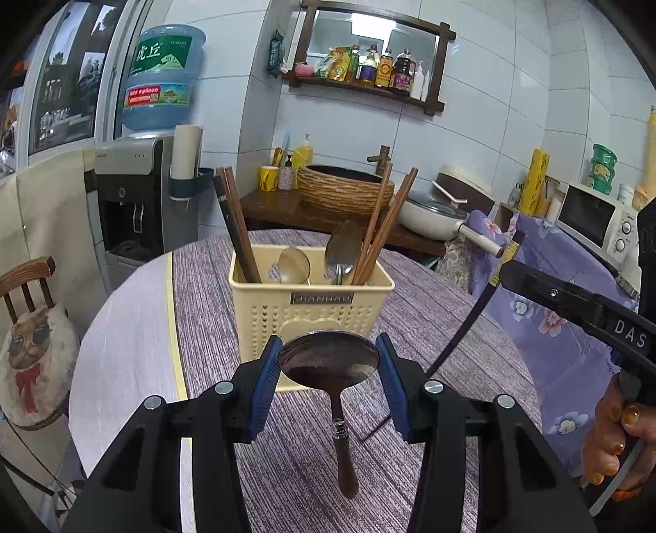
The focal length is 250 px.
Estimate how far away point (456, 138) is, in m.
1.016
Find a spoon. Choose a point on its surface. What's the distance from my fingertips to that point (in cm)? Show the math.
Where the fingertips would meet: at (328, 341), depth ≈ 13.1 cm
Spoon: at (345, 243), depth ≈ 25.2 cm
Ahead = object depth - fingertip depth = 25.2 - 13.1 = 12.1 cm
Right of the fingertips ≈ 1.6 cm
Down from the fingertips ≈ -6.7 cm
Total distance = sqrt(ahead^2 + right^2 + down^2) = sqrt(12.1^2 + 1.6^2 + (-6.7)^2) = 13.9 cm
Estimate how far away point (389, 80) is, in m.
0.846
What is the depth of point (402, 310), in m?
0.455
